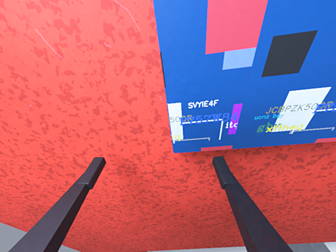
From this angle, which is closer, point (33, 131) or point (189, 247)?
point (33, 131)

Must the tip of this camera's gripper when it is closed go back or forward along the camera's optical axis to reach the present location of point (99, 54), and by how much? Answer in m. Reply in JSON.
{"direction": "back", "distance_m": 0.032}

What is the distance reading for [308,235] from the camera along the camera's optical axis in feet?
0.948

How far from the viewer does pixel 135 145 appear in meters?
0.129

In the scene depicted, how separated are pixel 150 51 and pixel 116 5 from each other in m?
0.028

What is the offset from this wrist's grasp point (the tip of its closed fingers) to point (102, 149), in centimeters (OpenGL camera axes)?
(-6.2, 0.6, -1.9)

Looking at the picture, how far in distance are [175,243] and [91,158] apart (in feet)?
1.197

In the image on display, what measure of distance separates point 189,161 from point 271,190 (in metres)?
0.140

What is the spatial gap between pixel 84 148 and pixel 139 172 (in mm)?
68

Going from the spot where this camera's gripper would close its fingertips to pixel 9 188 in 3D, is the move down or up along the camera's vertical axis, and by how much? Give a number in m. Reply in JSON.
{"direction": "down", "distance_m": 0.062}

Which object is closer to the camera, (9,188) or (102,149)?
(102,149)

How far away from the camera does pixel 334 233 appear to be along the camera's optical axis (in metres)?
0.279

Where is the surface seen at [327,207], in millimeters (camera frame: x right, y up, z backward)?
(265, -135, -204)

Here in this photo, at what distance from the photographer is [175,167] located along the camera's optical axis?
0.489 feet

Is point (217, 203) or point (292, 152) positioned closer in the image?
point (292, 152)

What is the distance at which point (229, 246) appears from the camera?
0.348 m

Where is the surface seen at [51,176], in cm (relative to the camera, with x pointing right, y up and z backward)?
(-15.4, -6.7, -16.3)

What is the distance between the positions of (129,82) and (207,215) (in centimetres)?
26.2

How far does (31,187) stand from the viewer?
7.04 inches

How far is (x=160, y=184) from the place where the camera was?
170mm

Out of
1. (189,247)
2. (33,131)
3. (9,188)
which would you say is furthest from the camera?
(189,247)

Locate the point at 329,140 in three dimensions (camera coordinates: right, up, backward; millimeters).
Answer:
(129, -12, -98)

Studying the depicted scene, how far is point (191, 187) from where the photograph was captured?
17.4cm

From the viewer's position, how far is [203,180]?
0.164m

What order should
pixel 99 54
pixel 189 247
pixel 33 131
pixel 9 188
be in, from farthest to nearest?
pixel 189 247, pixel 9 188, pixel 33 131, pixel 99 54

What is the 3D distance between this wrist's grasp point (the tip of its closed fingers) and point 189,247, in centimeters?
40.7

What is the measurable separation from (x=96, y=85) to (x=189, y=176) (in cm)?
14.3
